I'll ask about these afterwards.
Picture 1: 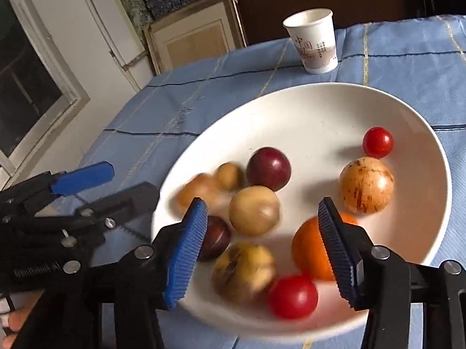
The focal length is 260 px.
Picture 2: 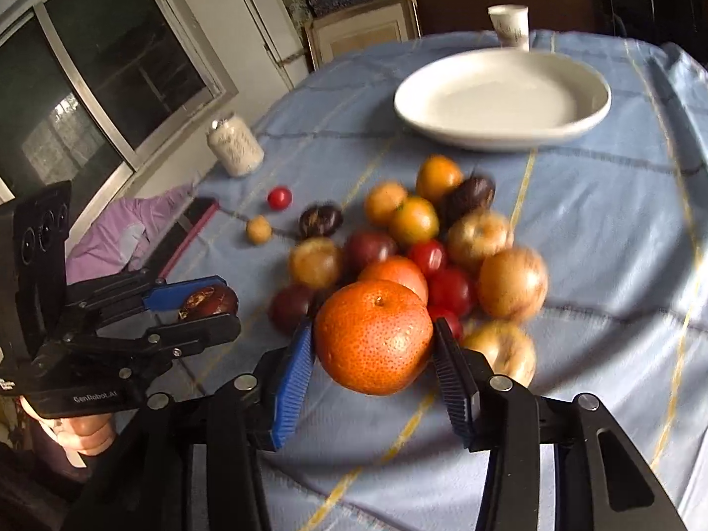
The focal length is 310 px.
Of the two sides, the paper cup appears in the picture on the right.
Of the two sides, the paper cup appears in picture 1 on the right.
